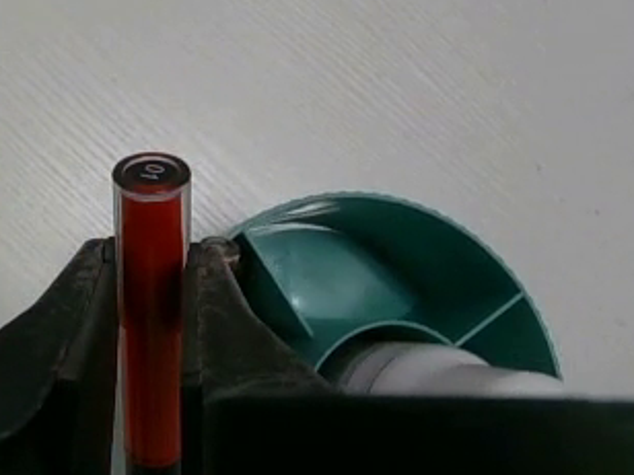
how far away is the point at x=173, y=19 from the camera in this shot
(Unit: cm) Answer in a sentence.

The z-distance from the camera to the point at x=173, y=19 is 36.3 cm.

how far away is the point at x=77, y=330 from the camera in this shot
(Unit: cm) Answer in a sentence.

The z-distance from the camera to the point at x=77, y=330 is 9.9 cm.

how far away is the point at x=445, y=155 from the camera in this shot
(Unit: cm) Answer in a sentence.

The z-distance from the camera to the point at x=445, y=155 is 40.2 cm.

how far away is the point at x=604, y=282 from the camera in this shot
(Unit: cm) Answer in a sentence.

The z-distance from the camera to the point at x=604, y=282 is 42.3 cm.

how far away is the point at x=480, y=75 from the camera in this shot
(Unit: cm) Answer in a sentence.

The z-distance from the camera to the point at x=480, y=75 is 41.4 cm.

